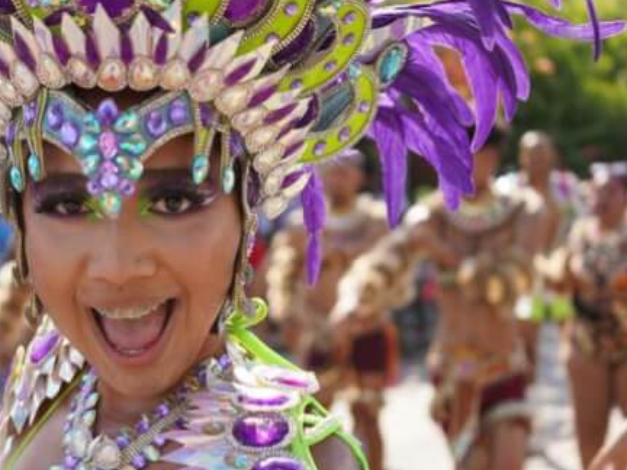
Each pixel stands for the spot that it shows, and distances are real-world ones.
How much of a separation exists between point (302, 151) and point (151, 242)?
13.9 inches

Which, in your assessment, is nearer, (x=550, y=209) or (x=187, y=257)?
(x=187, y=257)

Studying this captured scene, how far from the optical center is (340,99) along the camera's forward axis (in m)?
2.31

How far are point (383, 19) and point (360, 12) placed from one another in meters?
0.23

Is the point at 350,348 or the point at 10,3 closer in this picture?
the point at 10,3

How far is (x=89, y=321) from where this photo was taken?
6.94 ft

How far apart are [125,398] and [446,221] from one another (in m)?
4.82

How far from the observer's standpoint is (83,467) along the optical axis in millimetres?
2140

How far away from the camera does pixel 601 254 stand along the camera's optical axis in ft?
26.7

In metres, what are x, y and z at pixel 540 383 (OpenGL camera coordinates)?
(2.34, -1.53, -14.34)

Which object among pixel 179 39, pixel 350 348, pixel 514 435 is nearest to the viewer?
pixel 179 39

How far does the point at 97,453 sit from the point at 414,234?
16.1ft

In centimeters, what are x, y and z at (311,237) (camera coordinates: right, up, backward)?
(0, 0, -263)

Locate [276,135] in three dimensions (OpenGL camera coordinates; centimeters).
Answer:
(-6, 16, -220)

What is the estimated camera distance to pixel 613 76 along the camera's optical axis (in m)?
41.2

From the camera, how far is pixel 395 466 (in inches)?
391

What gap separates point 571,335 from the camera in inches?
316

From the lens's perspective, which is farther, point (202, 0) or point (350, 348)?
point (350, 348)

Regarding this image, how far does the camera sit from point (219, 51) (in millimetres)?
2037

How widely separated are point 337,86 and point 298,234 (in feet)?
22.9

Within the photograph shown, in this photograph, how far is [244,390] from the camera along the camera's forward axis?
2.14 meters

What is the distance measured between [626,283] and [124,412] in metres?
6.08

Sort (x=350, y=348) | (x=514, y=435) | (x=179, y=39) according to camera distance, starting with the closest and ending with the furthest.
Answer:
(x=179, y=39) → (x=514, y=435) → (x=350, y=348)
